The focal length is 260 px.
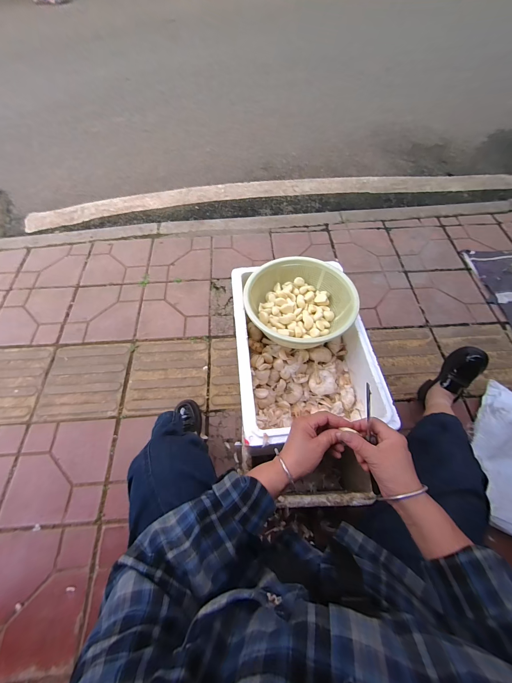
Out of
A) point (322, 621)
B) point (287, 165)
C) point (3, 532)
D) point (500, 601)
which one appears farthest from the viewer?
point (287, 165)

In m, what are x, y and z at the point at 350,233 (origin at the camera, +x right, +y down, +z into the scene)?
(0.491, -0.559, 1.335)

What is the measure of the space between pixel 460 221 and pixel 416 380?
1.01 meters

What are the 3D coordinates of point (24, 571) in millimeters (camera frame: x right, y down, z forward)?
(-649, 645, 725)

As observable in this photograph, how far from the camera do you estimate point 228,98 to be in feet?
6.55

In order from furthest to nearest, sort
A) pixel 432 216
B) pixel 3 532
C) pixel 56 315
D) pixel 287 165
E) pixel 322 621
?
1. pixel 287 165
2. pixel 432 216
3. pixel 56 315
4. pixel 3 532
5. pixel 322 621

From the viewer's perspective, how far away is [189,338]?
3.445 ft

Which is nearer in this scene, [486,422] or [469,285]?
[486,422]

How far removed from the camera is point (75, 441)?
87.4cm

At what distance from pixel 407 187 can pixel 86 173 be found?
204.4 cm

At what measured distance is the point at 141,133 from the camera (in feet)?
5.96

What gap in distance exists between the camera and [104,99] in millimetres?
2003

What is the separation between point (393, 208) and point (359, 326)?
131.4 cm

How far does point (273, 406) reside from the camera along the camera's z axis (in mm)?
628

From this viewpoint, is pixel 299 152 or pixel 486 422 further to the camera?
pixel 299 152

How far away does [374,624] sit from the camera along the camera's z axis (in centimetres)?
22.1

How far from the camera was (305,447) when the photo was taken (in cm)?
37.2

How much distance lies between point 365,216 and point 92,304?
1457 mm

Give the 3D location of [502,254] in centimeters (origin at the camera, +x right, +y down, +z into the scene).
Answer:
(123.2, -43.6, 129.1)

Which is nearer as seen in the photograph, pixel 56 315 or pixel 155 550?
pixel 155 550

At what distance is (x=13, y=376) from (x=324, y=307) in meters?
1.16

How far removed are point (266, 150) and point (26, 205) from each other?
1569 millimetres

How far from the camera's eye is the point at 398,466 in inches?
13.75
